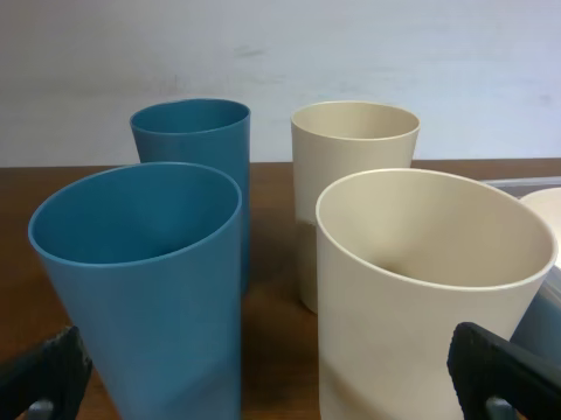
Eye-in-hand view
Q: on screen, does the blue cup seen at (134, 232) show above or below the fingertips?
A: above
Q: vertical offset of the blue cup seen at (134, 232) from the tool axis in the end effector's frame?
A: 1.2in down
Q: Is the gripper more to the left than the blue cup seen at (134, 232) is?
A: no
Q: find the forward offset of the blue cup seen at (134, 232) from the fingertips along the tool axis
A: 4.4in
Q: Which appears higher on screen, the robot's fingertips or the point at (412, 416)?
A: the robot's fingertips
